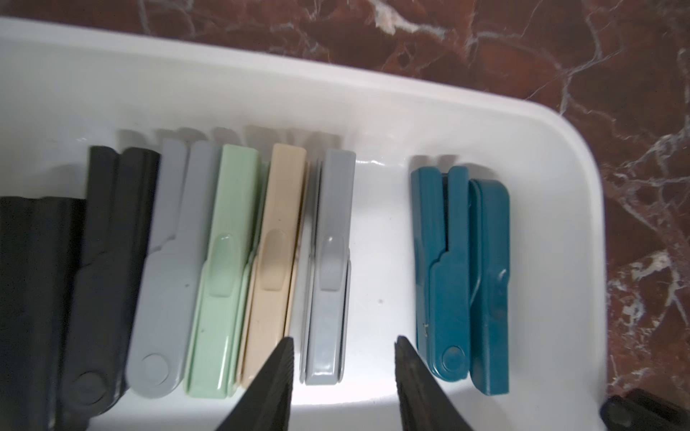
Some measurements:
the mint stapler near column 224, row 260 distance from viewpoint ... 14.0 centimetres.
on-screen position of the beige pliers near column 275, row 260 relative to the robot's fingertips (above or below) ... Above.
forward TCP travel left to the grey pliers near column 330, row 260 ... 5.9 centimetres.
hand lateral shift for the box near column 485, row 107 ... 8.2 centimetres right.
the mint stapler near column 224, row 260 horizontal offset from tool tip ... 6.9 centimetres left.
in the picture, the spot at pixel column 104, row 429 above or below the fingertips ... Below.
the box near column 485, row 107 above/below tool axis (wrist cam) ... 7.6 centimetres up.
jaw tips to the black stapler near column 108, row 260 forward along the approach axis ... 4.7 centimetres.
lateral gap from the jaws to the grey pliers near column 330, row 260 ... 0.8 centimetres left.
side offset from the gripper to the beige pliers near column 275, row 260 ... 4.1 centimetres left.
